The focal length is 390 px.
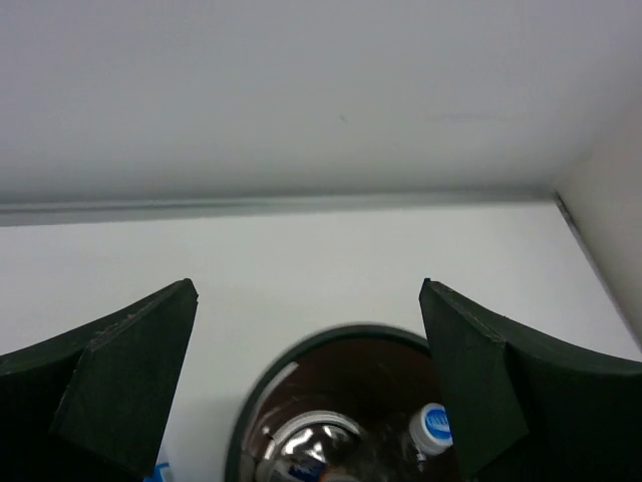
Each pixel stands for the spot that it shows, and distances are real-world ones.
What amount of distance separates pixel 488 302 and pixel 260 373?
1.172 feet

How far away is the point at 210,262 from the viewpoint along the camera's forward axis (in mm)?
570

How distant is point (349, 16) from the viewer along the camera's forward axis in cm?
44.6

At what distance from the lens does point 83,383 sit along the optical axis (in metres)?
0.081

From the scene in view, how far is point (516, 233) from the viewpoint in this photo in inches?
27.17

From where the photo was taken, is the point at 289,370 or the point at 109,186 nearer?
the point at 289,370

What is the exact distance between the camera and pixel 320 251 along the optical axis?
0.609 metres

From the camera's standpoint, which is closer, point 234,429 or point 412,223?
point 234,429

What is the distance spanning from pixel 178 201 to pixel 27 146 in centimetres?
20.8

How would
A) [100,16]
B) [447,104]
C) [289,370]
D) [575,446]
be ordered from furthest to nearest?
[447,104], [100,16], [289,370], [575,446]

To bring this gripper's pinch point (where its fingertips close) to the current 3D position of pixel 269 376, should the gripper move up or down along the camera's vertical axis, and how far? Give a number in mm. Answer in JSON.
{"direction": "down", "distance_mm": 70}

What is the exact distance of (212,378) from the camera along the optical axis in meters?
0.485

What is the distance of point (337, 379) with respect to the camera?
1.230 feet

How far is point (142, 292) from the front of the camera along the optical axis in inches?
20.89

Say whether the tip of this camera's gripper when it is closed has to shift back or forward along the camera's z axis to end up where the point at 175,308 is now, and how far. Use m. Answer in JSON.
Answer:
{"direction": "back", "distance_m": 0.019}

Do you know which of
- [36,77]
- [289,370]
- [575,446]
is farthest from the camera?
[36,77]

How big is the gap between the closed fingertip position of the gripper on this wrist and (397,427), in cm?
22.6

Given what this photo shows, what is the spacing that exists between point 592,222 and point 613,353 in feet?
0.811

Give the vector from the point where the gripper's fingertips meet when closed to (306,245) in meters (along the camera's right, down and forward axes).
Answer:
(-0.022, -0.012, 0.462)

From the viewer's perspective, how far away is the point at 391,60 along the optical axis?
500 millimetres

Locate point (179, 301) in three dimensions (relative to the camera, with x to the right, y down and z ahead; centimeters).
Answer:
(-5.0, 2.1, 13.4)

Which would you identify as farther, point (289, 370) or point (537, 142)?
point (537, 142)

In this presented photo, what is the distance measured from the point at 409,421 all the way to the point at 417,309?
28.7 cm

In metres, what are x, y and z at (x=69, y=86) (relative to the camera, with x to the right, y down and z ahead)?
(-0.304, -0.184, 0.464)

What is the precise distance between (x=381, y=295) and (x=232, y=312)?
216 millimetres

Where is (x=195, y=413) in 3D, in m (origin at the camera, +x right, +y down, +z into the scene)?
(-0.153, 0.203, 0.462)

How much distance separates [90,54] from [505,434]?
0.528 meters
